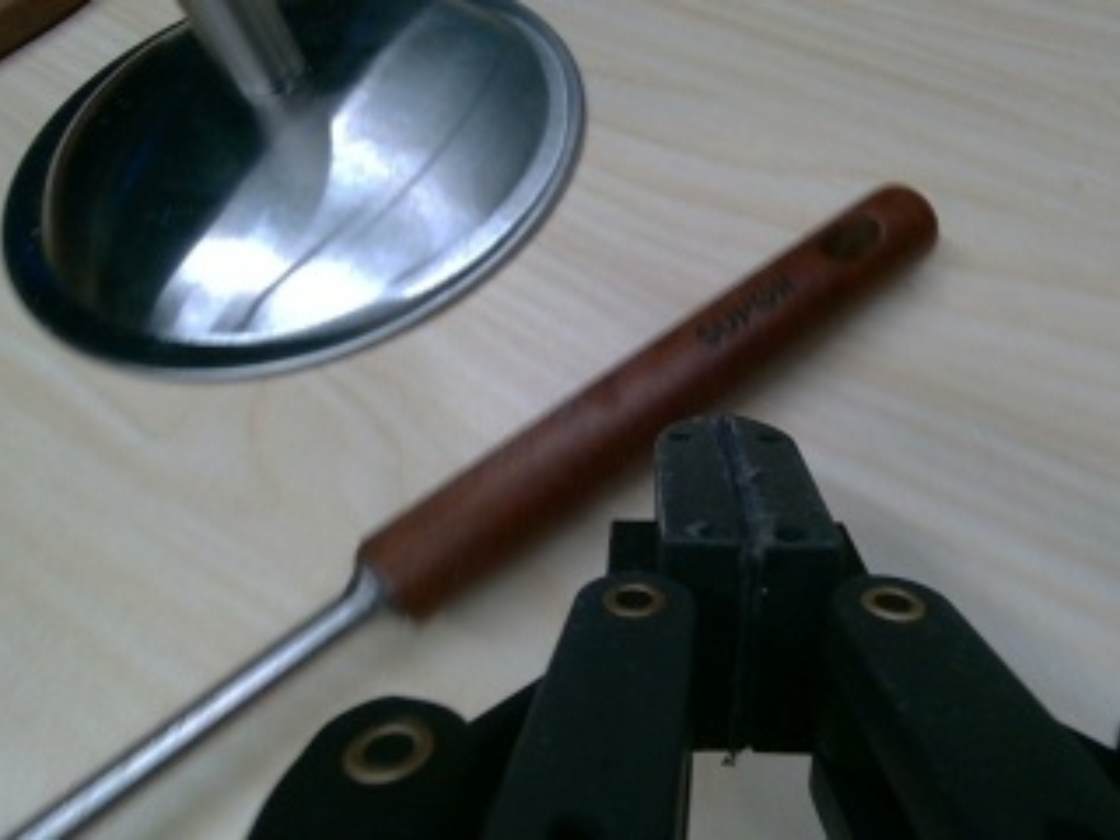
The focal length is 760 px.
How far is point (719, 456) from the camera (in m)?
0.09
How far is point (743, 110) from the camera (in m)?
0.19
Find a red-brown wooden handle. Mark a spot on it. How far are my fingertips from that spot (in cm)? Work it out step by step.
Where the fingertips would meet: at (703, 464), depth: about 11.2 cm
Red-brown wooden handle: at (638, 404), depth: about 13.4 cm
Forward = object depth - fingertip depth = 13.4 - 11.2 = 2.2 cm
Right of the fingertips: about -1.0 cm
Down from the fingertips: about -0.9 cm
Straight-line distance = sqrt(forward^2 + right^2 + down^2) = sqrt(2.2^2 + (-1.0)^2 + (-0.9)^2) = 2.6 cm
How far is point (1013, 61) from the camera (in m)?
0.19
